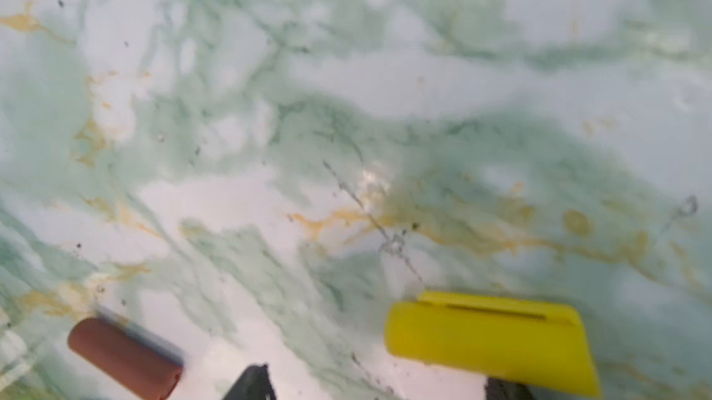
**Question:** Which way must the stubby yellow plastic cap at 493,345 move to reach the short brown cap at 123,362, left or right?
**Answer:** left

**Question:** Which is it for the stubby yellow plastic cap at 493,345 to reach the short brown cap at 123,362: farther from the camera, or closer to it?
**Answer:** farther

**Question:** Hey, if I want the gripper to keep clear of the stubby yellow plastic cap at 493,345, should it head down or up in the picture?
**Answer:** down

